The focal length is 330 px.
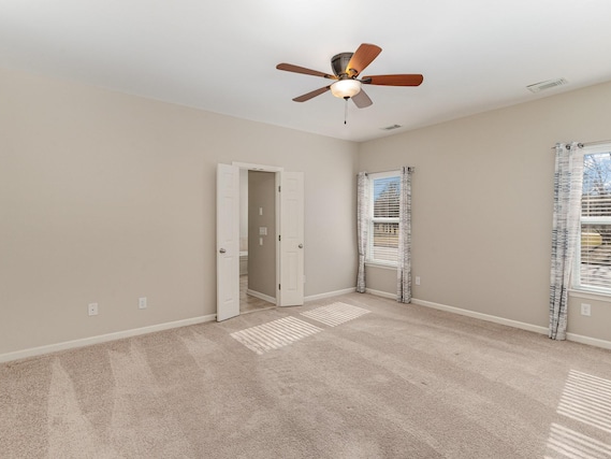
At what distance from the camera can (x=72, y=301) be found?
11.7 feet

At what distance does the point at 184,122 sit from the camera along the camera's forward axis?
4.25 m

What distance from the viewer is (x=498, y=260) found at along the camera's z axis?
4252mm

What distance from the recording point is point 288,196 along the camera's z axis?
5141 mm

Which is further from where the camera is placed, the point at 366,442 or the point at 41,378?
the point at 41,378

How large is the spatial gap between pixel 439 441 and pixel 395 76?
2.58m

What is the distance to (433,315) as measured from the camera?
4637mm

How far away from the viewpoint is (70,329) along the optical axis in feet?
11.6

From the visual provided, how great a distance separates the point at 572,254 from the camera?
11.7ft

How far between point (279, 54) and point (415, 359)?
312 centimetres

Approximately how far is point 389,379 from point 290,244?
2.79 metres

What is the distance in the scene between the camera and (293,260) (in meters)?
5.21

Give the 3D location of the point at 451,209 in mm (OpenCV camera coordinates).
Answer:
(2165, -302, 4786)

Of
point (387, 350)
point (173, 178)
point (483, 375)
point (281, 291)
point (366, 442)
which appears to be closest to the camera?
point (366, 442)

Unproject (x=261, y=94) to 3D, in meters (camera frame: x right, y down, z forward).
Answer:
(-0.51, -1.57, 3.83)

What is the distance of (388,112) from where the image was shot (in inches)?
173

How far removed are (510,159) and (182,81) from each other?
4027mm

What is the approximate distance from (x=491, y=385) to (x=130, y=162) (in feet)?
14.1

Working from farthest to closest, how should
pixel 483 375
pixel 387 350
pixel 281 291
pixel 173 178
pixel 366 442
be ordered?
pixel 281 291, pixel 173 178, pixel 387 350, pixel 483 375, pixel 366 442

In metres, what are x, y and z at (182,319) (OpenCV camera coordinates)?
(-1.57, 1.15, 4.26)

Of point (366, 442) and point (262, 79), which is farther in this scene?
point (262, 79)

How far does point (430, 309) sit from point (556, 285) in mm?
1749

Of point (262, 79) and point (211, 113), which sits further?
point (211, 113)
